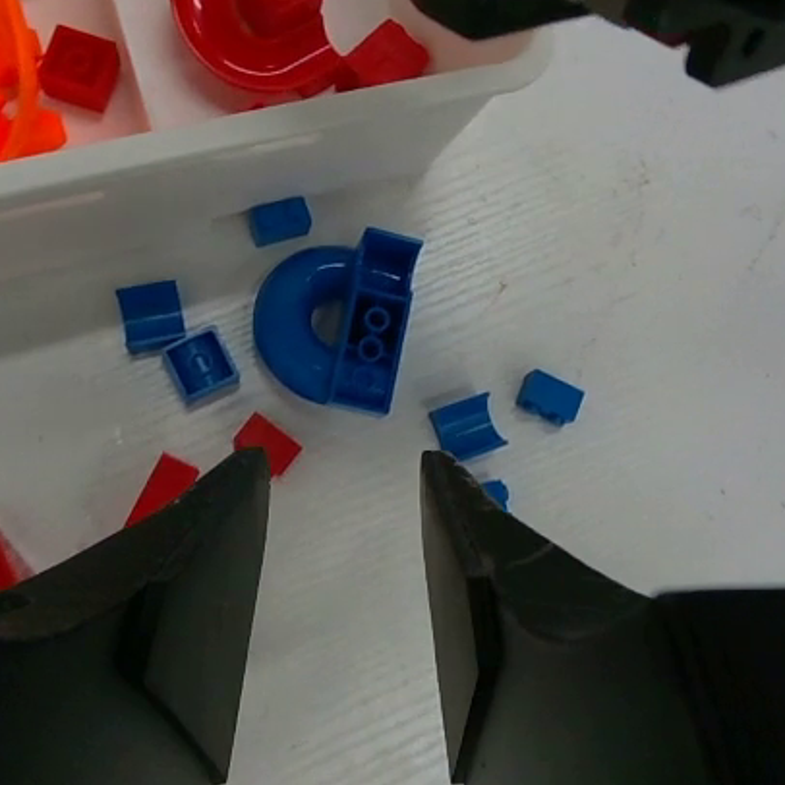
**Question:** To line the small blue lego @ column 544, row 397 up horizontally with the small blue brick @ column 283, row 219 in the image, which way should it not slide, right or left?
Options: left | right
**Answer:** right

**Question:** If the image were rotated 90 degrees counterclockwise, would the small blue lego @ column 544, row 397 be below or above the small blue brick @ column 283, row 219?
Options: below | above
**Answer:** above

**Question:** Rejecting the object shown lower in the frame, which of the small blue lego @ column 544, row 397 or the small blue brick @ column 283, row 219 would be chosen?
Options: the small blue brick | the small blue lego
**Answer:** the small blue brick

